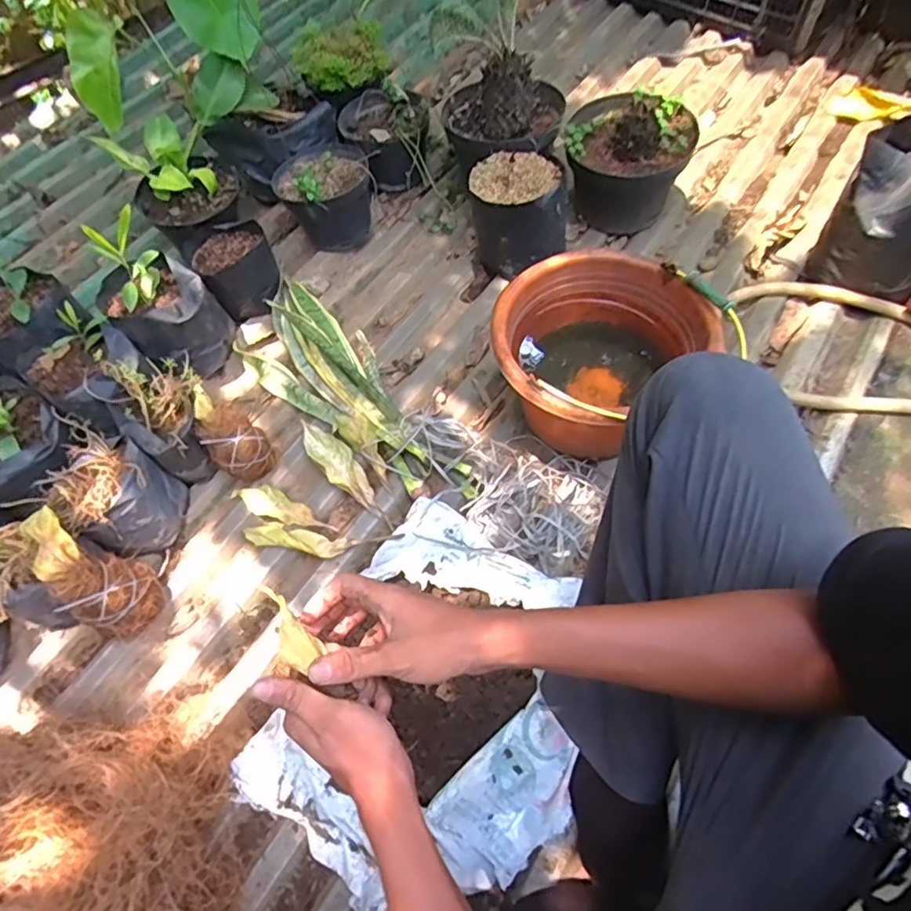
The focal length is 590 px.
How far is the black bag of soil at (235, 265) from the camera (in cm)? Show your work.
Opposite edges: (218, 227), (254, 317)
Real size ≈ 16.8 cm
Apparent size = √((254 - 218)² + (317 - 227)²) = 97 px
Depth = focal length · real size / apparent size = 590 · 16.8 / 97 = 102.2 cm
